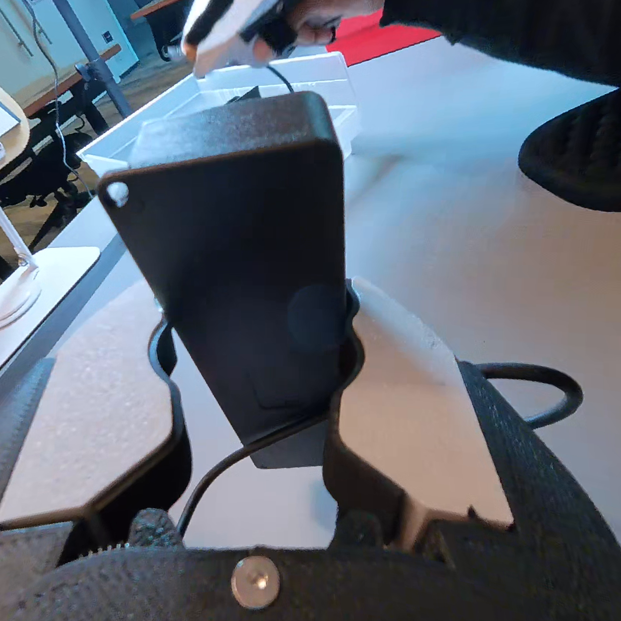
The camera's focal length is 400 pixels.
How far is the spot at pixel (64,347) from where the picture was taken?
Roughly 0.087m.
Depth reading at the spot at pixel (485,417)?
Approximately 0.083m.
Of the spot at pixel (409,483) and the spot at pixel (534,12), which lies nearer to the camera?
The spot at pixel (409,483), I think.
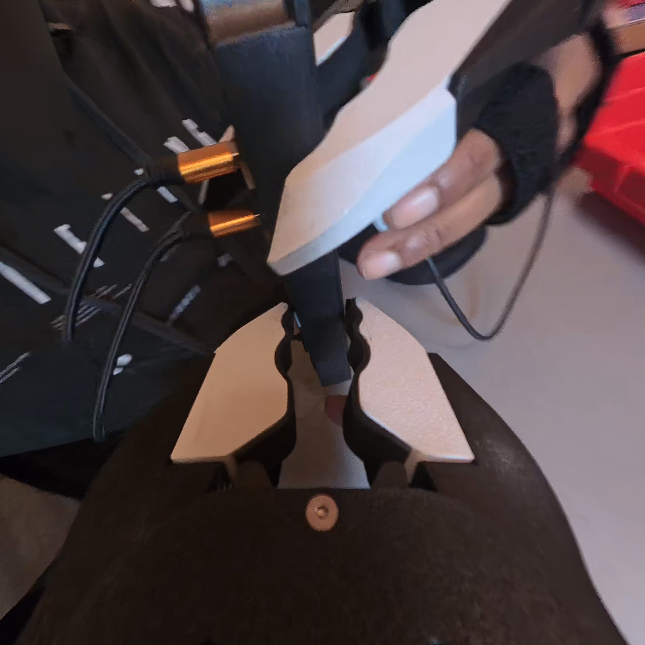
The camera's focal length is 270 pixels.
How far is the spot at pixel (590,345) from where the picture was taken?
Roughly 0.190m.
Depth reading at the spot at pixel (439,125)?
Approximately 0.061m.
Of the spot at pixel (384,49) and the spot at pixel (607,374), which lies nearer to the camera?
The spot at pixel (384,49), I think.
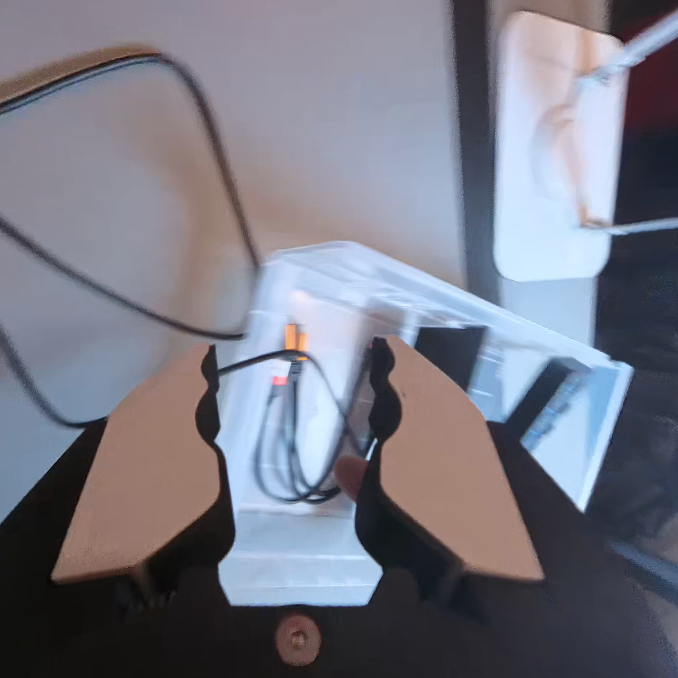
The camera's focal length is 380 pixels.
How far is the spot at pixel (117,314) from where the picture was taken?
Roughly 0.237m.
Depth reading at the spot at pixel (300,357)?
Approximately 0.277m.
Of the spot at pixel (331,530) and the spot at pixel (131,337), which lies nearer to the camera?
The spot at pixel (131,337), I think.
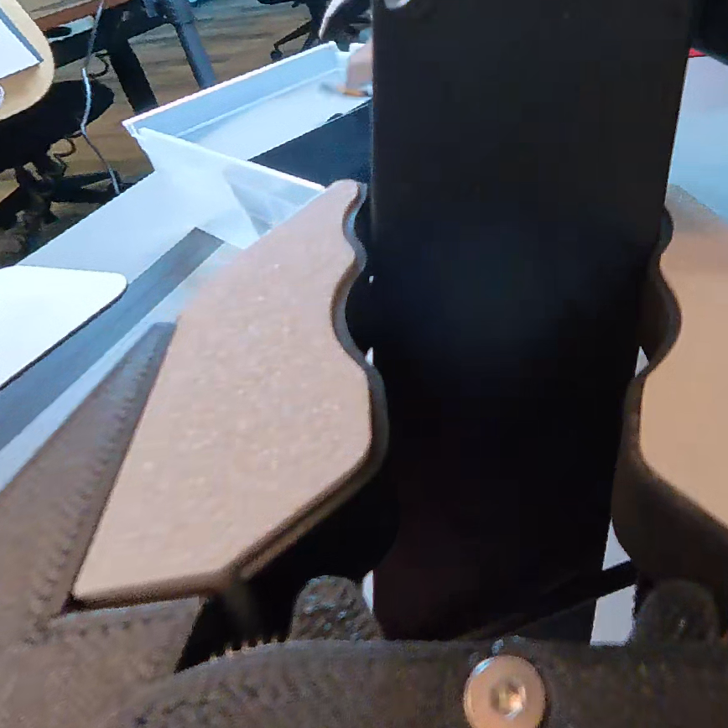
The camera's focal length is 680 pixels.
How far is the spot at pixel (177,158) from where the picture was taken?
Roughly 0.530m.
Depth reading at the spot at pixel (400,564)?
Approximately 0.132m.
